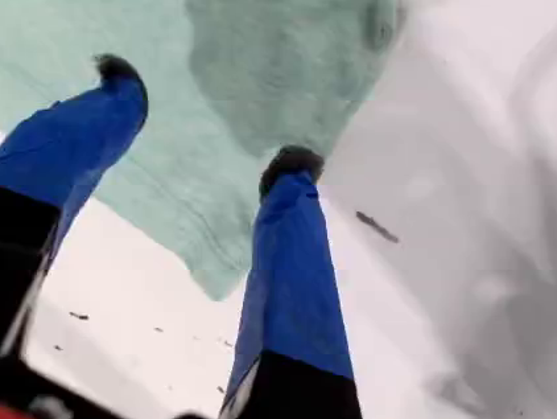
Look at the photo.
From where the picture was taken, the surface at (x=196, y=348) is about 0.303 m away.
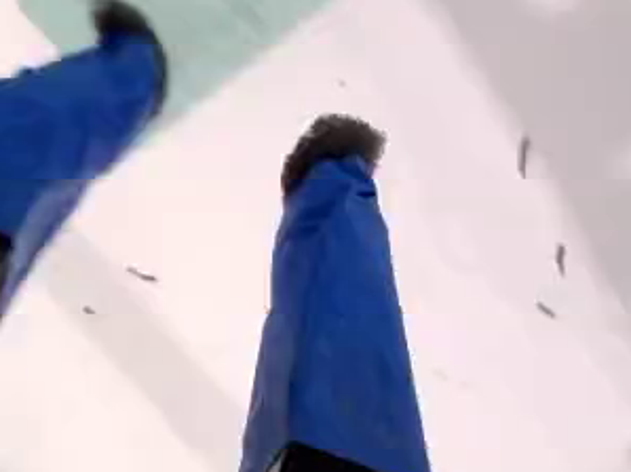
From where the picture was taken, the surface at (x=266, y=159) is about 0.314 m away.
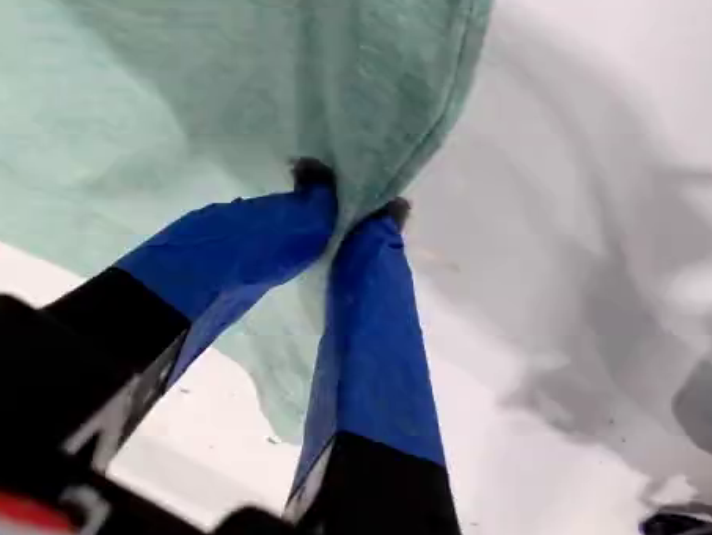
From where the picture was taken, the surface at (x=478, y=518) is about 0.311 m away.
